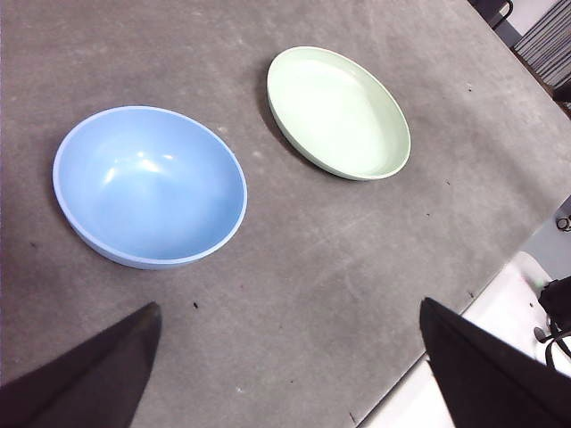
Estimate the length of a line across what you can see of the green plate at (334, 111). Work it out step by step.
True size ≈ 19.9 cm
Edge pixels: (278, 55), (395, 172)
Apparent size = √((395 - 278)² + (172 - 55)²) = 165 px
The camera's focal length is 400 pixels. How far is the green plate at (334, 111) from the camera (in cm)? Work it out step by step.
Distance from the camera = focal length × true size / apparent size = 400 × 19.9 / 165 = 48.2 cm
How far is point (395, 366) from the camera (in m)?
0.380
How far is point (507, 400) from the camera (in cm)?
8.0
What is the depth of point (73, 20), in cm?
40.7
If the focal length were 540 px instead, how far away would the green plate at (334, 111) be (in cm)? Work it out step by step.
Distance from the camera = focal length × true size / apparent size = 540 × 19.9 / 165 = 65.1 cm
